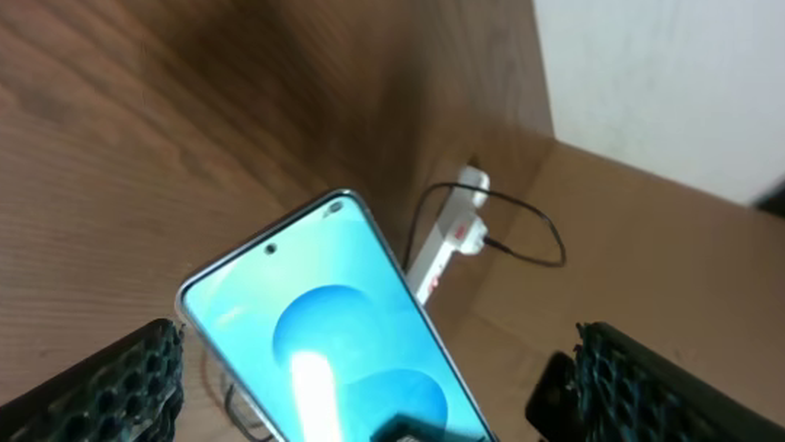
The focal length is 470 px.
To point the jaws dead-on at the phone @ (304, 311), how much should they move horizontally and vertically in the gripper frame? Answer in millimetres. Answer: Left: 25 mm, down: 41 mm.
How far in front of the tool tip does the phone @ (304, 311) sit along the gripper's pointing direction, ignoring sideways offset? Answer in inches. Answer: 2.2 in.
